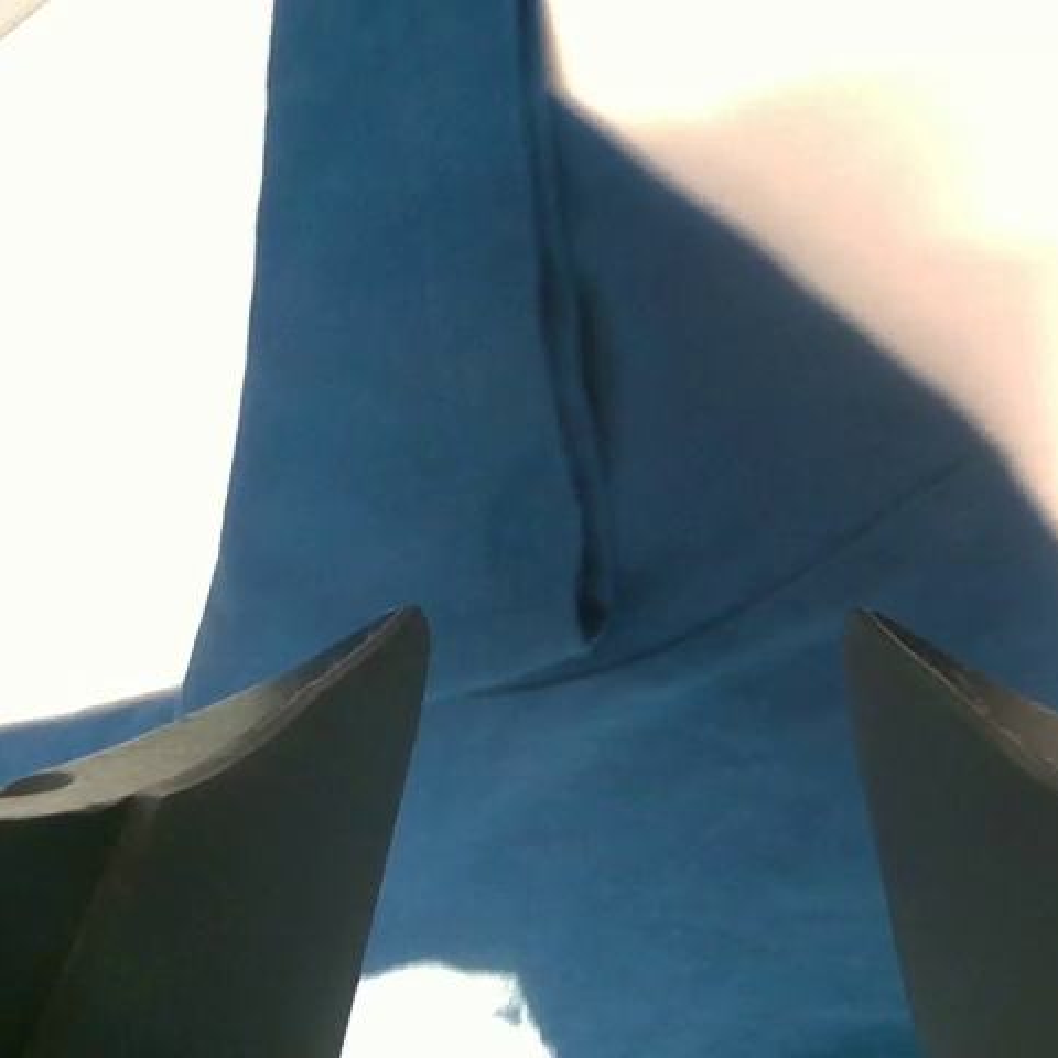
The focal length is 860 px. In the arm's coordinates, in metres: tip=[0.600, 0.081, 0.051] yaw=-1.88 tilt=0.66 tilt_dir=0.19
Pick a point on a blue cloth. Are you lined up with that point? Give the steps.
Blue cloth: at (547, 413)
Going straight down, the gripper lands at: (681, 582)
Error right in the image ≈ -0.025 m
Error up in the image ≈ 0.034 m
Image right, in the arm's axes = (cos(yaw), sin(yaw)) = (cos(-1.88), sin(-1.88)) = (-0.304, -0.953)
Image up, in the arm's axes = (-sin(yaw), cos(yaw)) = (0.953, -0.304)
Move = error right × image right + error up × image up = -0.025 × (-0.304, -0.953) + 0.034 × (0.953, -0.304) = (0.040, 0.013) m
Goal = tip + move = (0.600, 0.081) + (0.040, 0.013) = (0.640, 0.094) m
Length of the move = √(0.040² + 0.013²) = 0.042 m
Lined up (within 0.02 m)? 0.042 ≥ 0.02, so no
